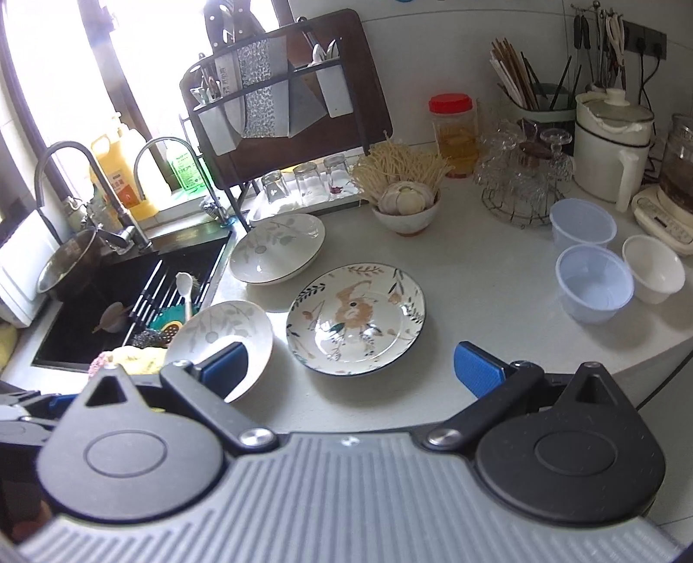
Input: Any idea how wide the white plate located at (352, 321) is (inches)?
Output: About 7.1 inches, judging by the image.
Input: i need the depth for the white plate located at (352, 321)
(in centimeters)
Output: Roughly 42.2 centimeters from the viewpoint.
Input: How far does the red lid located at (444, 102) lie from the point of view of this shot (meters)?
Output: It's roughly 0.558 meters from the lens.
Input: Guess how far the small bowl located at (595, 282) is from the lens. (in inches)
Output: Estimated at 14.4 inches.
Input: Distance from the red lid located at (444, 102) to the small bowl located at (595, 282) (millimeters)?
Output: About 431 millimeters.
